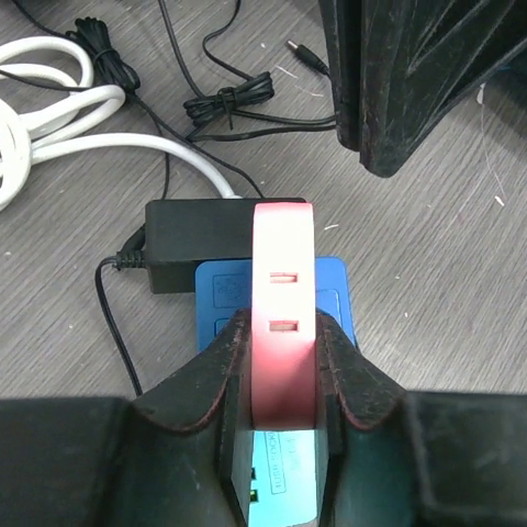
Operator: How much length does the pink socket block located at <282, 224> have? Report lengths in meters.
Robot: 0.060 m
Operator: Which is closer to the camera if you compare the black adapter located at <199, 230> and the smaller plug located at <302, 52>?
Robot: the black adapter
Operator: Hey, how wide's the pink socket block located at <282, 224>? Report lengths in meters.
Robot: 0.016 m
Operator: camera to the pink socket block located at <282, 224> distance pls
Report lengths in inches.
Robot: 5.1 in
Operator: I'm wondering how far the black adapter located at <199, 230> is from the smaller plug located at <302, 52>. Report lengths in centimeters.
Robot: 18.3 cm
